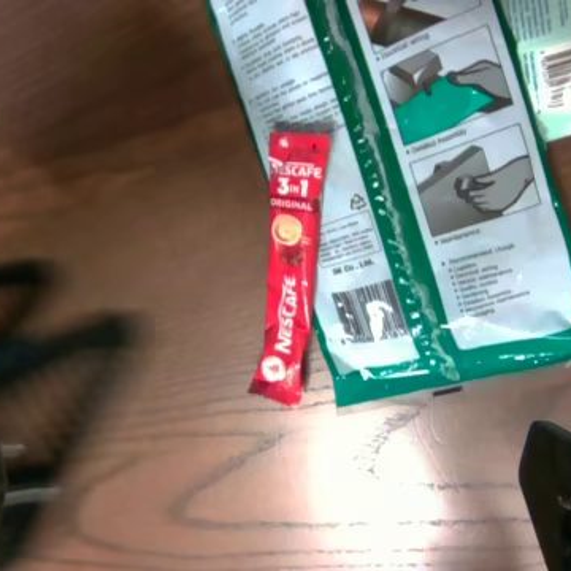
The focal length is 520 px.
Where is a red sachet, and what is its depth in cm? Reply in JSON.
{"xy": [300, 149], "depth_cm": 27.1}
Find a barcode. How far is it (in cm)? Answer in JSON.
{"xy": [371, 316], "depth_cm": 27.8}
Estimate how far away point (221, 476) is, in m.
0.34
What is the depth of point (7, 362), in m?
0.15
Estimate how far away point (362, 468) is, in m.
0.30
